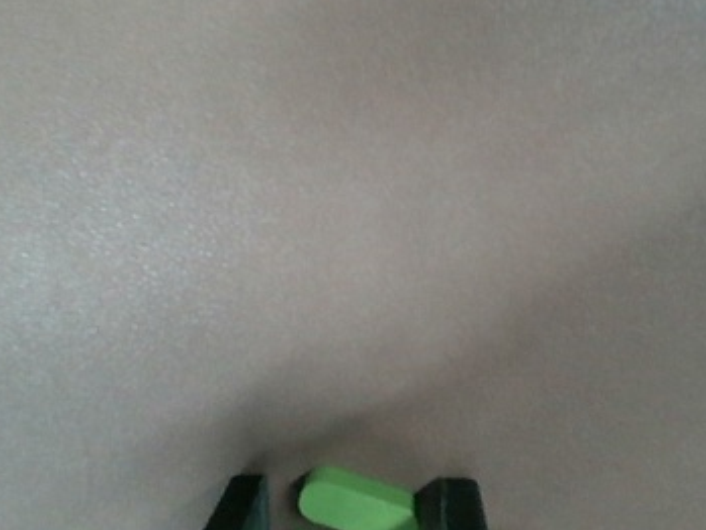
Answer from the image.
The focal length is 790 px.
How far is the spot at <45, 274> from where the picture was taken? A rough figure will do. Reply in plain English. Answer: Estimated at 6 inches.
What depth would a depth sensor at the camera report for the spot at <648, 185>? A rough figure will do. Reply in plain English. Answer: 6 inches, roughly.
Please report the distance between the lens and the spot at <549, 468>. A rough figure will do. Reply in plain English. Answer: 6 inches from the camera.
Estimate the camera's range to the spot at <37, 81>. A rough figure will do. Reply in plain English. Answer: The camera is 6 inches from the spot at <37, 81>.
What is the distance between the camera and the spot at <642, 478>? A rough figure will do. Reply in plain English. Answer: That's 6 inches.
